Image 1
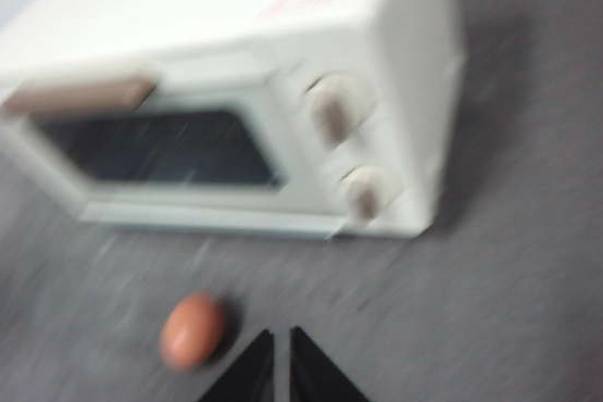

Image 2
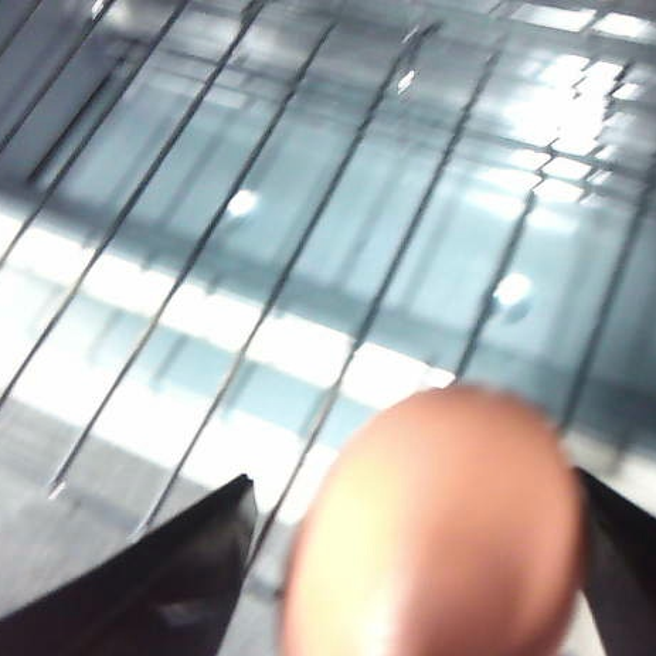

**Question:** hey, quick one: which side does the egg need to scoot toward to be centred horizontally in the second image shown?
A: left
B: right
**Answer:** A: left

